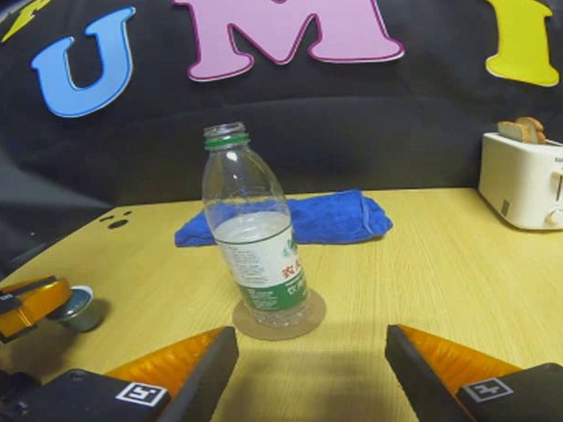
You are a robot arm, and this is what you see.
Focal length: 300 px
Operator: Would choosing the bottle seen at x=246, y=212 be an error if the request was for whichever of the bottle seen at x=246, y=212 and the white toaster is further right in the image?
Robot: yes
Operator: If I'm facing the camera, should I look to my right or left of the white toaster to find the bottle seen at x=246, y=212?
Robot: right
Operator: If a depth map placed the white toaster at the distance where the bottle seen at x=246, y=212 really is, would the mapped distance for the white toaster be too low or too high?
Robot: too low
